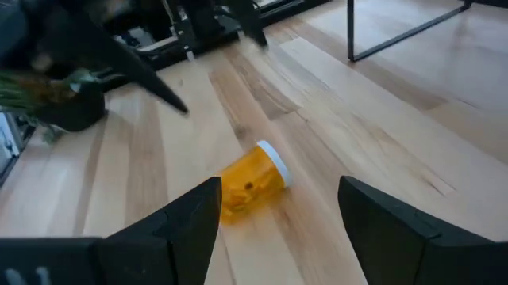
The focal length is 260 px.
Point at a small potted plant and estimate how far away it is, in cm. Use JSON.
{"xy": [60, 104], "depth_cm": 36.0}
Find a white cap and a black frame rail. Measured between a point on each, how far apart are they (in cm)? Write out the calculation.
White cap: pixel (263, 143), depth ≈ 23.0 cm
Black frame rail: pixel (355, 58), depth ≈ 34.9 cm
Difference in the image plane ≈ 17.3 cm
Depth difference = 34.9 - 23.0 = 11.9 cm
Total distance = √(difference in the image plane² + depth difference²) = √(17.3² + 11.9²) = 21.0 cm
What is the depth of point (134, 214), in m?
0.253
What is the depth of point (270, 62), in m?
0.406
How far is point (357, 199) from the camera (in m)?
0.088
